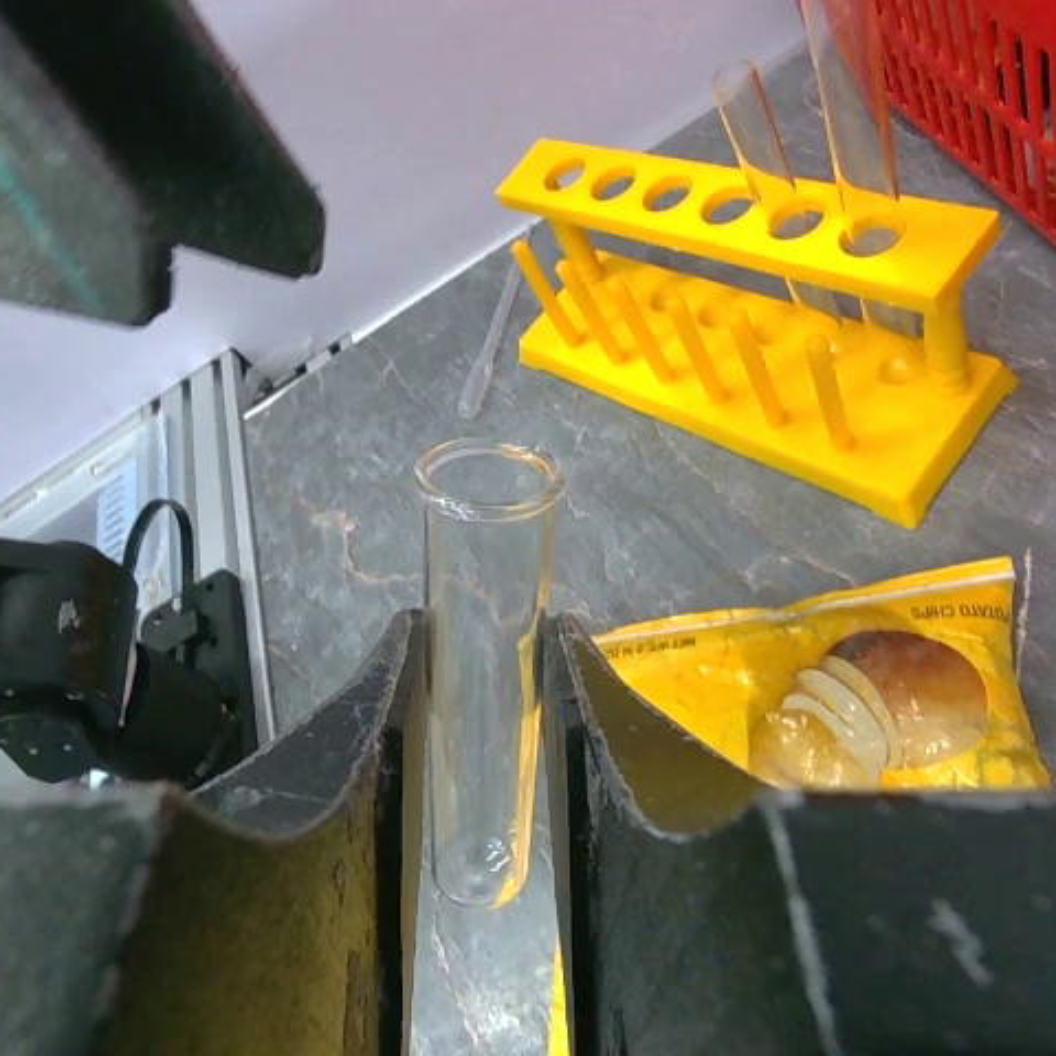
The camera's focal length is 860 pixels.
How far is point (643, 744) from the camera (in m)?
0.09
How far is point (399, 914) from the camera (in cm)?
8.4
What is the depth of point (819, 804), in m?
0.03
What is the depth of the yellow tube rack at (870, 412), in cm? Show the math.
Real size: about 21.5 cm
Opposite edges: (540, 301), (1013, 378)
Size in pixels = sqrt((1013 - 540)^2 + (378 - 301)^2) = 479 px
Depth = focal length * real size / size in pixels = 860 * 21.5 / 479 = 38.6 cm
